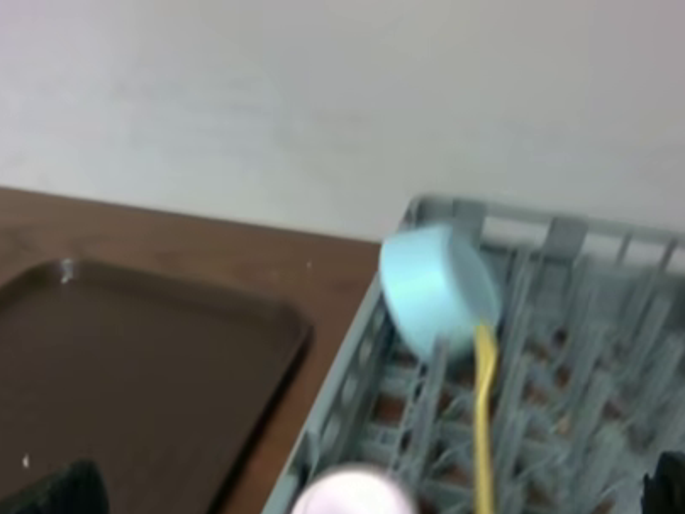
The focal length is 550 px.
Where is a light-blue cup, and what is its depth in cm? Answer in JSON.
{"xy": [441, 287], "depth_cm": 39.1}
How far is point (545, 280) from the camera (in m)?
0.55
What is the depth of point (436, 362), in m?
0.39
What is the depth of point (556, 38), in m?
0.51
